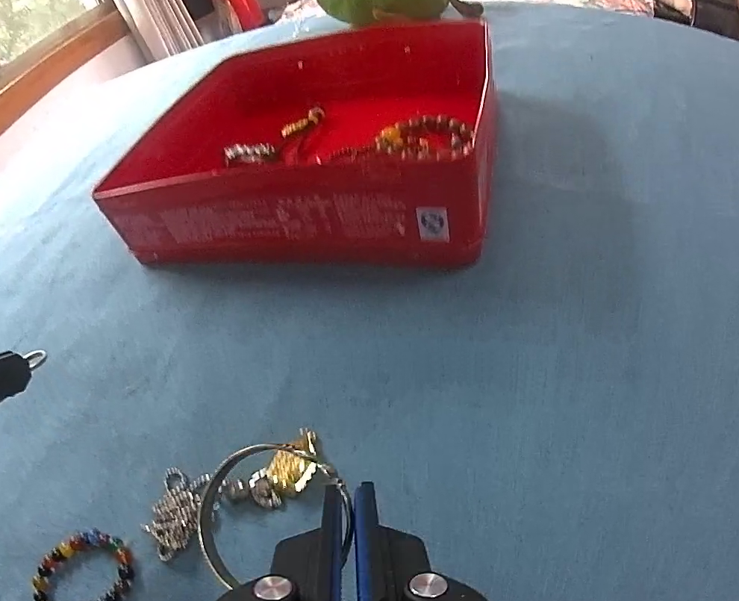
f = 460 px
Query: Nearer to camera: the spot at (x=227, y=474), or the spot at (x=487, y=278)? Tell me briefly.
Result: the spot at (x=227, y=474)
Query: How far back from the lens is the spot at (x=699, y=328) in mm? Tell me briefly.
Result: About 193 mm from the camera.
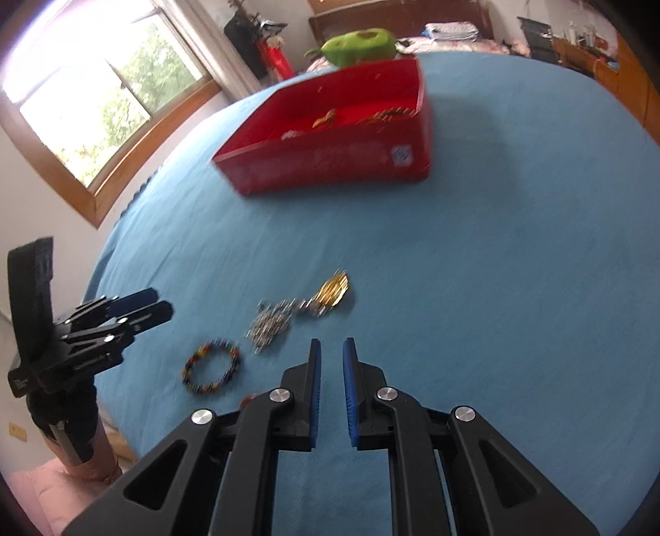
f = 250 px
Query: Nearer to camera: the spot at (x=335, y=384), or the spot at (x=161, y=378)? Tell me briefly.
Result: the spot at (x=335, y=384)
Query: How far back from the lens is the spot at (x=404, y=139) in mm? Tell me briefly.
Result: About 181 mm from the camera.
